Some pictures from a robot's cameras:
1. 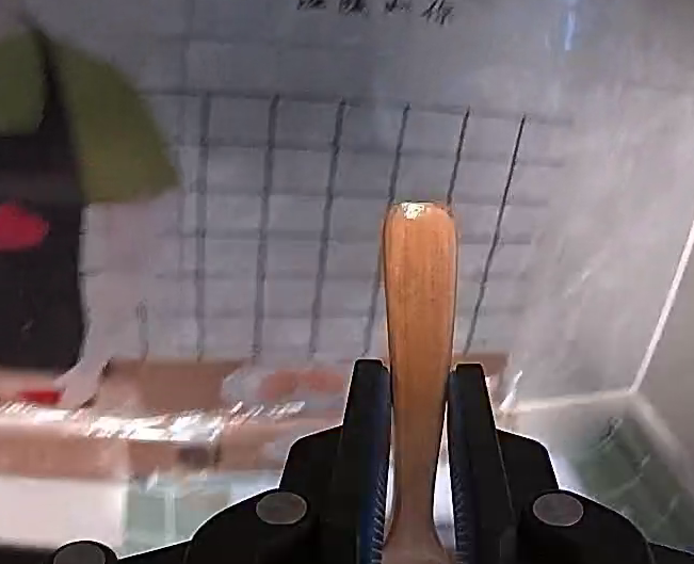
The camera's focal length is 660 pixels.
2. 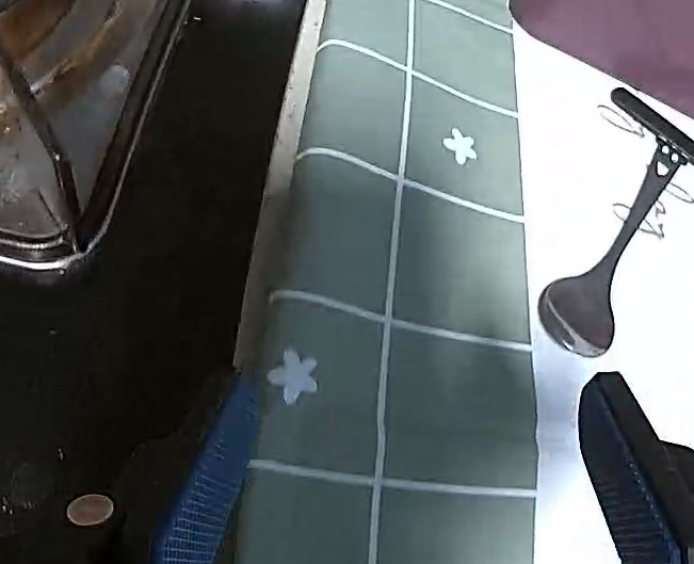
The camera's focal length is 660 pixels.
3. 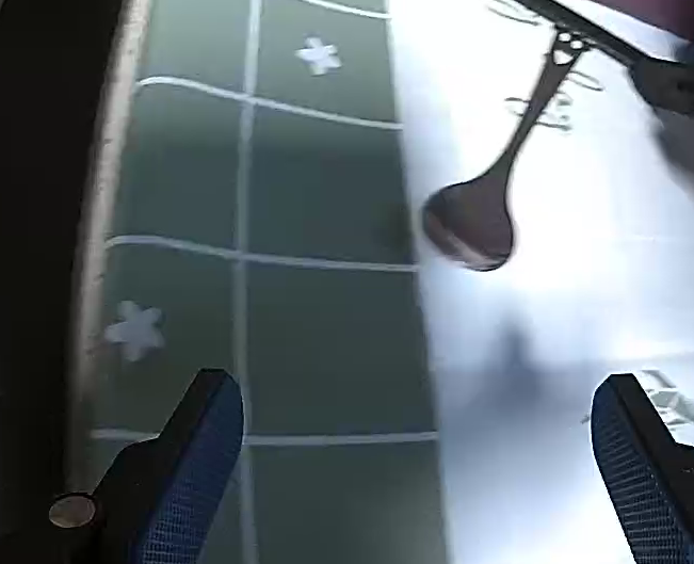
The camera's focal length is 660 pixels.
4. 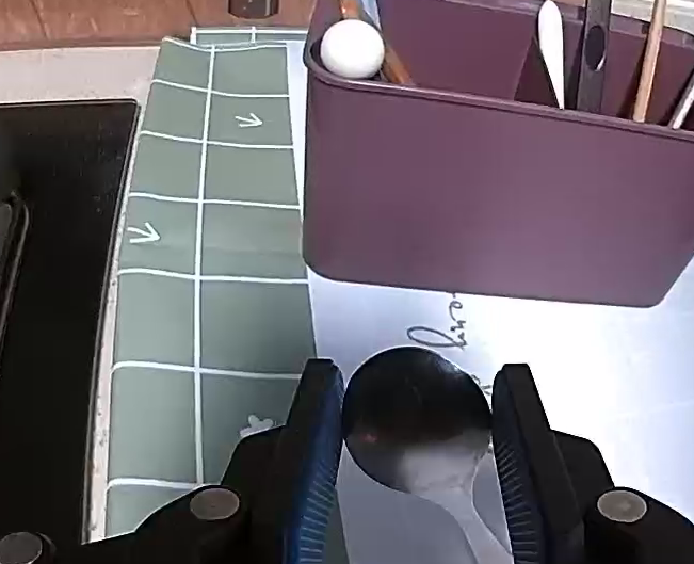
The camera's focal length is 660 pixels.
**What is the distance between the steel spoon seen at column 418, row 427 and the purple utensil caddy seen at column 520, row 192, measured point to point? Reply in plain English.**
0.144m

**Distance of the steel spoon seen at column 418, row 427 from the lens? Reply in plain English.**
Roughly 0.125m.

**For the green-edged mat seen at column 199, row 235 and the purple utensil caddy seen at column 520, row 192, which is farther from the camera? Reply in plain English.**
The green-edged mat sits farther back.

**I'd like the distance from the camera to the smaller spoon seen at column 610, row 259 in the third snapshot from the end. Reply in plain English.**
The depth is 0.224m.

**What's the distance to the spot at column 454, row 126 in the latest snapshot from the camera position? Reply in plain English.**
About 0.221m from the camera.

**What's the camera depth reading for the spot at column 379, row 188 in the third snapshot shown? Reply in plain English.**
Roughly 0.187m from the viewpoint.

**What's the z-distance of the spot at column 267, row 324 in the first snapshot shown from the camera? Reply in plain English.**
I'd estimate 0.459m.

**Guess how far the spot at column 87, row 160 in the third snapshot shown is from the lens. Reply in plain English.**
That's 0.165m.

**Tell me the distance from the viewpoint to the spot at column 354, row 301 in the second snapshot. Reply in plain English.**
Close to 0.189m.

